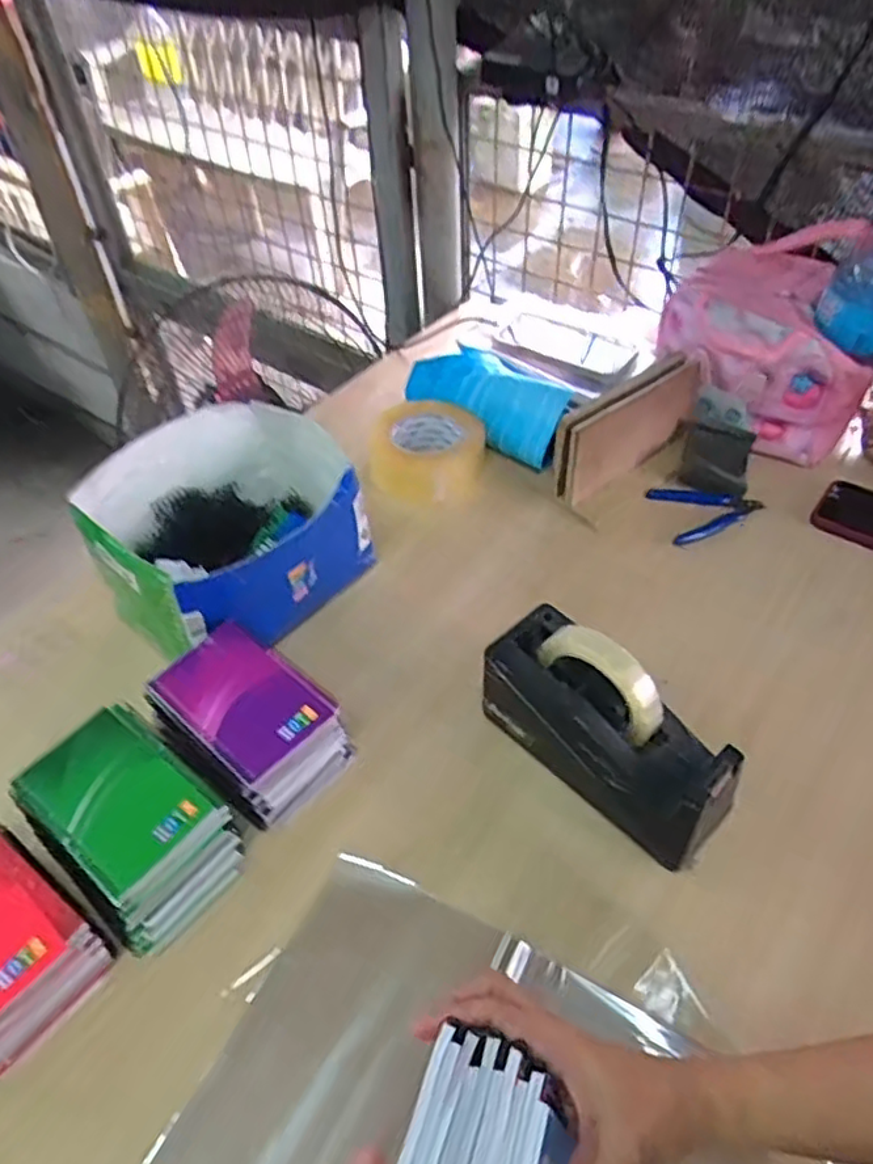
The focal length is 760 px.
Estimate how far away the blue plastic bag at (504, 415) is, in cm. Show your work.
Endpoints: (413, 365), (556, 431)
Physical size ≈ 19.5 cm
Size in pixels = sqrt((556 - 413)^2 + (431 - 365)^2) = 157 px
Distance from the camera = focal length * physical size / size in pixels = 760 * 19.5 / 157 = 94.4 cm
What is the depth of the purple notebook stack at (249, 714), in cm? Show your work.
Endpoints: (184, 655), (319, 791)
Physical size ≈ 15.7 cm
Size in pixels = sqrt((319 - 184)^2 + (791 - 655)^2) = 192 px
Distance from the camera = focal length * physical size / size in pixels = 760 * 15.7 / 192 = 62.1 cm
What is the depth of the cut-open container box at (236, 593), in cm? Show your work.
Endpoints: (109, 589), (353, 467)
Physical size ≈ 26.9 cm
Size in pixels = sqrt((353 - 109)^2 + (589 - 467)^2) = 273 px
Distance from the camera = focal length * physical size / size in pixels = 760 * 26.9 / 273 = 74.9 cm
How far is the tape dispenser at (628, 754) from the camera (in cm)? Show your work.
Endpoints: (497, 637), (719, 825)
Physical size ≈ 23.0 cm
Size in pixels = sqrt((719 - 497)^2 + (825 - 637)^2) = 291 px
Distance from the camera = focal length * physical size / size in pixels = 760 * 23.0 / 291 = 60.1 cm
